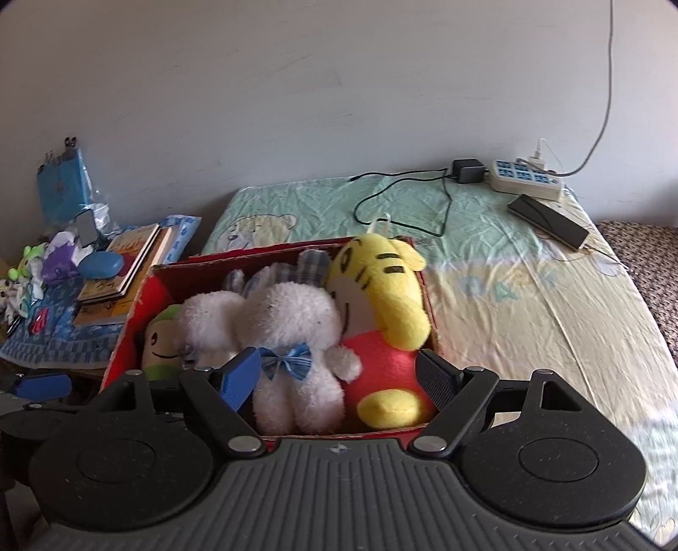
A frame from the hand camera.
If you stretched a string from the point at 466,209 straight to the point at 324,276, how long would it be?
382 millimetres
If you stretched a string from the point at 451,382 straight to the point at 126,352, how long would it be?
301 millimetres
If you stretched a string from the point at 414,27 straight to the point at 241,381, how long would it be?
636 millimetres
